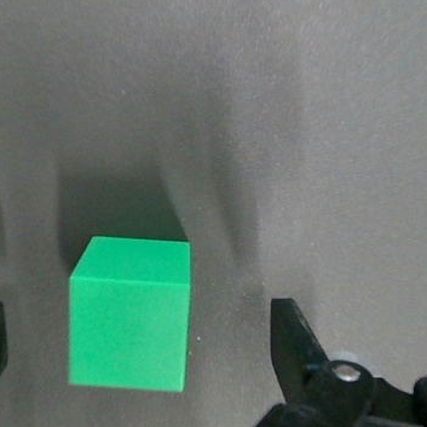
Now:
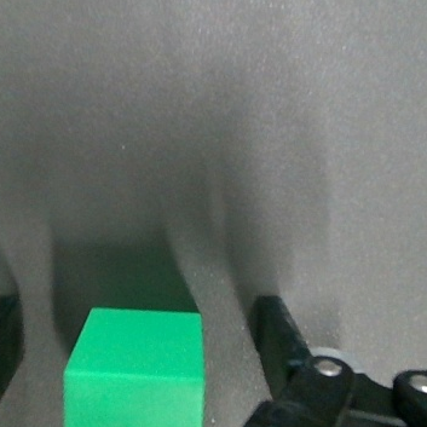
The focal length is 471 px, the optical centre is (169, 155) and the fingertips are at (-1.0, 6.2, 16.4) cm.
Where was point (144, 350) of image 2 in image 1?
[140, 265]
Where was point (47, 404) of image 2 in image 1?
[53, 322]
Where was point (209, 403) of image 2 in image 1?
[195, 323]
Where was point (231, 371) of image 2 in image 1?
[215, 295]
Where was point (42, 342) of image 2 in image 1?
[49, 267]
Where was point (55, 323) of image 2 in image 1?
[60, 249]
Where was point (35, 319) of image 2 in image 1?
[43, 246]
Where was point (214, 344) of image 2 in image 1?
[201, 270]
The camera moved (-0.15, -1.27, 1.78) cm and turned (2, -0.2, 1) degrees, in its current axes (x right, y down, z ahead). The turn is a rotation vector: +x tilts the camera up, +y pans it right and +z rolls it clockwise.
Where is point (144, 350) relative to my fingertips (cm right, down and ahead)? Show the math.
In image 1: (140, 265)
Lens distortion: small
With the camera's turn undone = (140, 265) rotated by (-2, 0.2, -1) degrees = (143, 283)
Disparity in y = 283 − 350 = -67 px
Pixels from centre = 283 − 155 = 128 px
Depth = (focal length × move down − pixels from centre × move ahead) ÷ disparity = (471 × (-1.27) − 128 × 1.78) ÷ (-67) = (-598.17 − 227.84) ÷ (-67) = -826.01 ÷ (-67) = 12.3 cm
Right of the camera = (x − centre x) × depth ÷ focal length = (144 − 169) × 12.3 ÷ 471 = -0.7 cm
Down from the camera = (y − centre y) × depth ÷ focal length = (350 − 155) × 12.3 ÷ 471 = 5.1 cm
From the fingertips = (right, down, depth) − fingertips = (-0.7, 5.1, 12.3) − (-1.0, 6.2, 16.4) = (0.3, -1.1, -4.1) cm
Is that point where the fingertips would close? maybe
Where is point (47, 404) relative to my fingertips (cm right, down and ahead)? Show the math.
In image 1: (53, 322)
Lens distortion: small
With the camera's turn undone = (53, 322) rotated by (-2, 0.2, -1) degrees = (56, 343)
Disparity in y = 343 − 404 = -61 px
Pixels from centre = 343 − 155 = 188 px
Depth = (focal length × move down − pixels from centre × move ahead) ÷ disparity = (471 × (-1.27) − 188 × 1.78) ÷ (-61) = (-598.17 − 334.64) ÷ (-61) = -932.81 ÷ (-61) = 15.3 cm
Right of the camera = (x − centre x) × depth ÷ focal length = (47 − 169) × 15.3 ÷ 471 = -4.0 cm
Down from the camera = (y − centre y) × depth ÷ focal length = (404 − 155) × 15.3 ÷ 471 = 8.1 cm
From the fingertips = (right, down, depth) − fingertips = (-4.0, 8.1, 15.3) − (-1.0, 6.2, 16.4) = (-3.0, 1.9, -1.1) cm
Is that point where the fingertips would close? no
